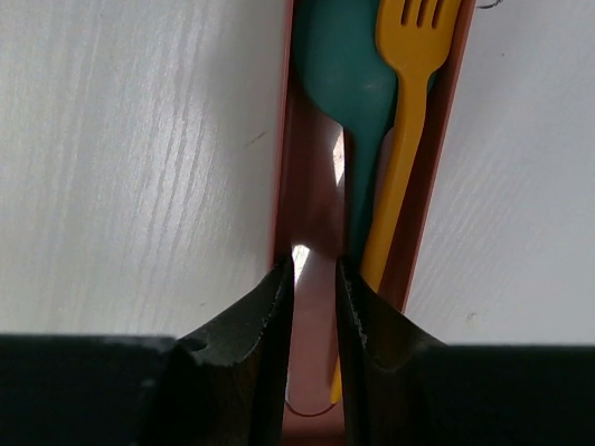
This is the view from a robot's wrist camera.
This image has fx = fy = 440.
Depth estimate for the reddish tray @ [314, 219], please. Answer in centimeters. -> Estimated at 14.7 centimeters.
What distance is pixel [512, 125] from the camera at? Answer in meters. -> 0.140 meters.
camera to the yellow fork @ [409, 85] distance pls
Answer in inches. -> That's 4.4 inches.
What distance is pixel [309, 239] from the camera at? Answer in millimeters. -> Close to 151 millimeters.
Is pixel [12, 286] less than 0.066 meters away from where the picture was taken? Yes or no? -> No
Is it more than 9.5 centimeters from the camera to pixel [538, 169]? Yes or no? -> Yes
